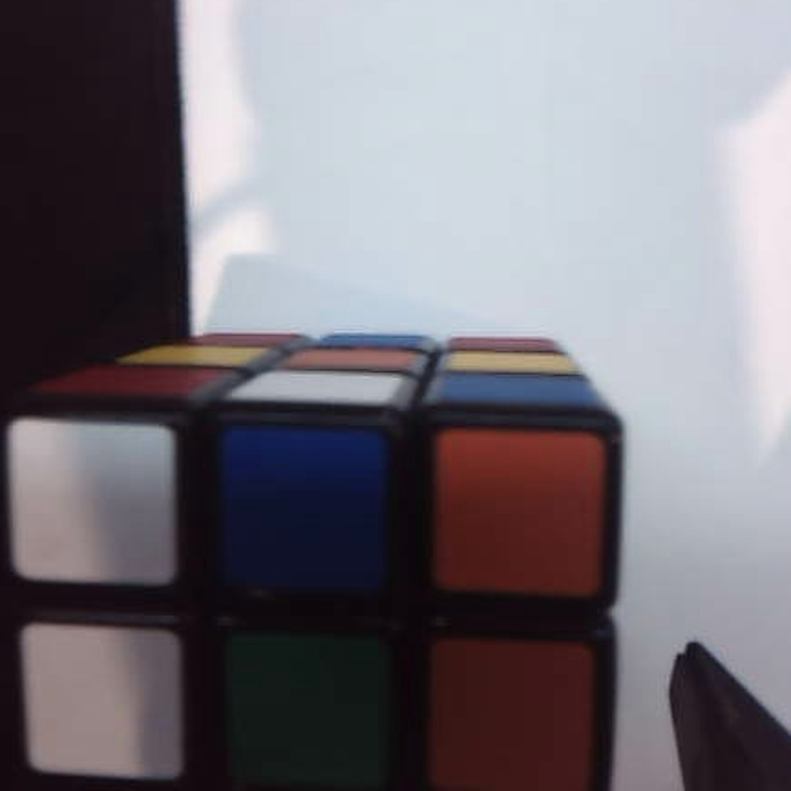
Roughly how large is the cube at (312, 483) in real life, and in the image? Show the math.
Real size ~ 2.3 cm
Edge pixels: (310, 600), (314, 372)
Apparent size = sqrt((314 - 310)**2 + (600 - 372)**2) = 228 px
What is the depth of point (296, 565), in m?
0.076
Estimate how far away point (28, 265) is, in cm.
12.9
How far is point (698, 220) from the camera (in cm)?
12.8
